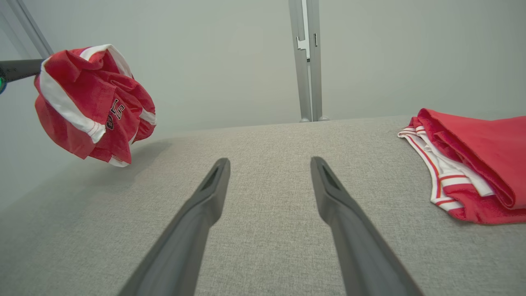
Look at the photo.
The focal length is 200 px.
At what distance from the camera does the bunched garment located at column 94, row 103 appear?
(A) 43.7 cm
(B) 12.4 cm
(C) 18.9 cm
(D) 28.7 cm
(D) 28.7 cm

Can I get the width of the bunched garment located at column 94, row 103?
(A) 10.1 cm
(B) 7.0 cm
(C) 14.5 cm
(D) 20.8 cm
(C) 14.5 cm

